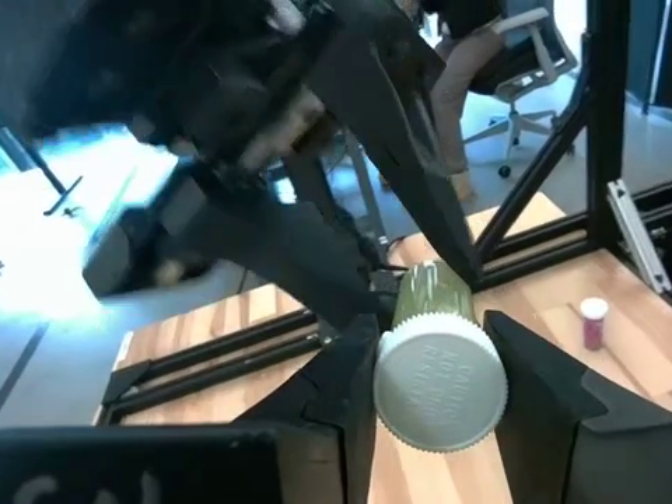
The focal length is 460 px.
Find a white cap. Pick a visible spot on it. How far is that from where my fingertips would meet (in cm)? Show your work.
Where the fingertips would meet: pixel (426, 335), depth ≈ 11.0 cm
White cap: pixel (440, 378), depth ≈ 8.5 cm
Forward = object depth - fingertip depth = 8.5 - 11.0 = -2.5 cm
Right of the fingertips ≈ 0.1 cm
Down from the fingertips ≈ 0.4 cm
Total distance = √(forward² + right² + down²) = √((-2.5)² + 0.1² + 0.4²) = 2.5 cm
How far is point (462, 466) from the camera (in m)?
0.454
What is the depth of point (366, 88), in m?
0.125
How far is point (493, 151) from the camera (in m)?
2.740
